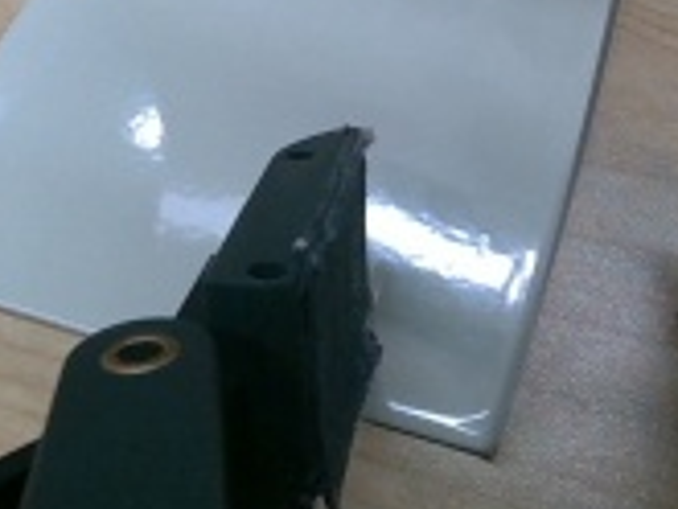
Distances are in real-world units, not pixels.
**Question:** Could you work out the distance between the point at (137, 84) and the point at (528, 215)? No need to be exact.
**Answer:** As the crow flies, the point at (137, 84) to the point at (528, 215) is 6 cm.

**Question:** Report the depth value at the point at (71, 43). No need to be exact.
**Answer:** Along the camera's viewing axis, the point at (71, 43) is 14 cm out.

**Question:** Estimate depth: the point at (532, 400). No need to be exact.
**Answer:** The depth at the point at (532, 400) is 10 cm.

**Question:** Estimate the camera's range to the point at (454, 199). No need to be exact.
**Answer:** Seen from the camera, the point at (454, 199) lies at a depth of 12 cm.

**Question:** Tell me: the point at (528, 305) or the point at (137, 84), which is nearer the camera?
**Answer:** Of the point at (528, 305) and the point at (137, 84), nearest the camera position is the point at (528, 305).

